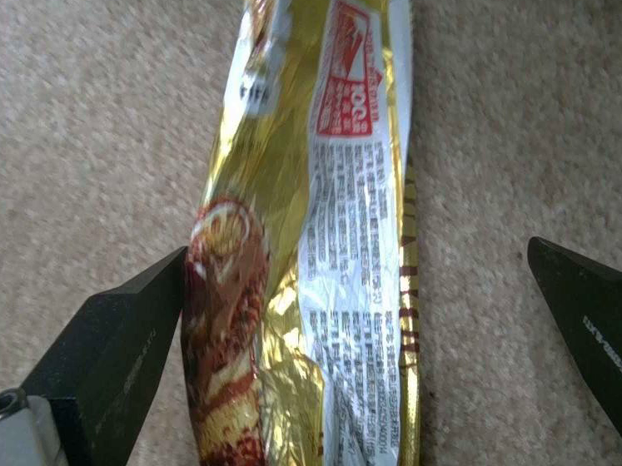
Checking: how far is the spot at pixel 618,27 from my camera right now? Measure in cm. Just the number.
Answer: 14.4
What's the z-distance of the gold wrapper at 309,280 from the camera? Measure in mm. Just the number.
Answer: 128
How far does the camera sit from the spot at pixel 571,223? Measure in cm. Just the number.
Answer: 13.1
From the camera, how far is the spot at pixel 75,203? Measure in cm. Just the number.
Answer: 16.8
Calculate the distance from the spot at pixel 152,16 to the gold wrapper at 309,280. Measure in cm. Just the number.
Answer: 12.3
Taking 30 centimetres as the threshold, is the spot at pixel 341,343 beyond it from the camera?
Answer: Nope
